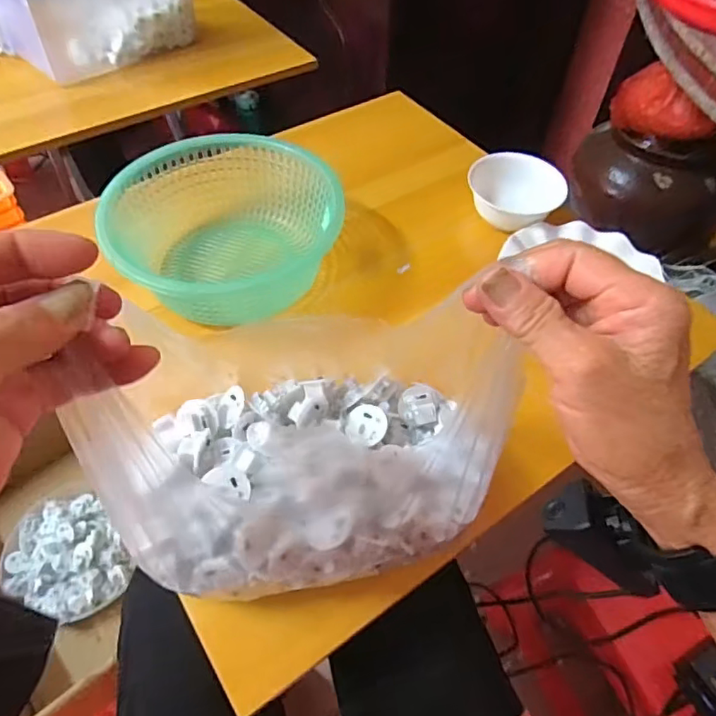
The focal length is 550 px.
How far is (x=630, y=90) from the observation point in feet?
3.60

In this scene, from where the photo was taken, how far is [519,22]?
1166 mm

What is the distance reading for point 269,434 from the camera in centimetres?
38.8

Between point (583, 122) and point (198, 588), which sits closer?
point (198, 588)

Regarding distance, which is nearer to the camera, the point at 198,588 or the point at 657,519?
the point at 657,519

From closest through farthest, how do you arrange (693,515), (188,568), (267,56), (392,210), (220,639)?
(693,515), (188,568), (220,639), (392,210), (267,56)

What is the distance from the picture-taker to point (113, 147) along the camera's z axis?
1124mm

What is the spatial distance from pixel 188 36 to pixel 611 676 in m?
1.12

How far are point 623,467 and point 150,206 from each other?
556 millimetres

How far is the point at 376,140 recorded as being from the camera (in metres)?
0.78

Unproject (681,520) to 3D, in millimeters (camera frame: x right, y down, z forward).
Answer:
(136, 68, 231)

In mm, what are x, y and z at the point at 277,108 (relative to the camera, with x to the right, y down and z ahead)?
(-180, -559, 1232)

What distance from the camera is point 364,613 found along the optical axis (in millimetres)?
420

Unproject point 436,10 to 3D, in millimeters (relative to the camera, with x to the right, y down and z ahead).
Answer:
(165, -728, 1154)

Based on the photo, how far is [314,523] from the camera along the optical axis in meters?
0.36

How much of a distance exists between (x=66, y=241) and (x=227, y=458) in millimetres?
213

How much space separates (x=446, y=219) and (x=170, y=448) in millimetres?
463

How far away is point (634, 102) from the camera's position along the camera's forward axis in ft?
3.50

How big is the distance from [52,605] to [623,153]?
131.9 cm

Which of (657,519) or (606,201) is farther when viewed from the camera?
(606,201)

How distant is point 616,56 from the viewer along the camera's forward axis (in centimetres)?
115.7

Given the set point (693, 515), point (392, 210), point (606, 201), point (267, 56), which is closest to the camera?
point (693, 515)

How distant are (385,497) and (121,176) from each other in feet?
1.44
